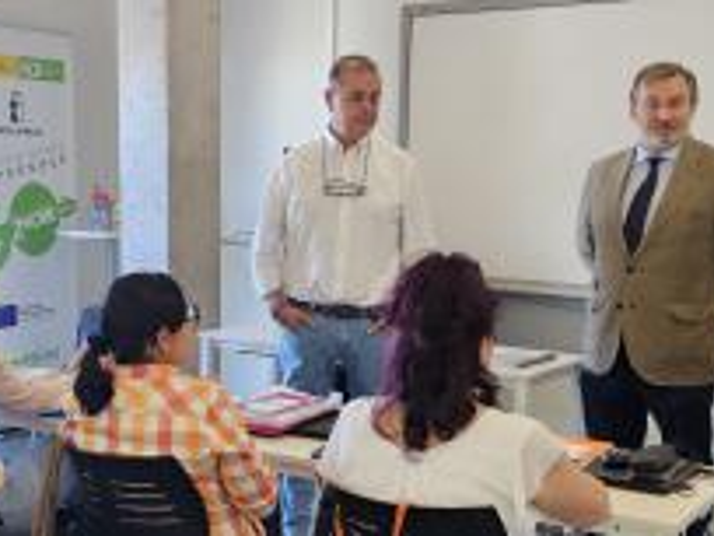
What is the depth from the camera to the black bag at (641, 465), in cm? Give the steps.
Edge pixels: (592, 469), (704, 469)
Real size across the line of sight ≈ 21.8 cm
Size in the image = 704 - 592 = 112 px
Focal length ≈ 1120 px
Depth = focal length × real size / size in the image = 1120 × 21.8 / 112 = 218.0 cm
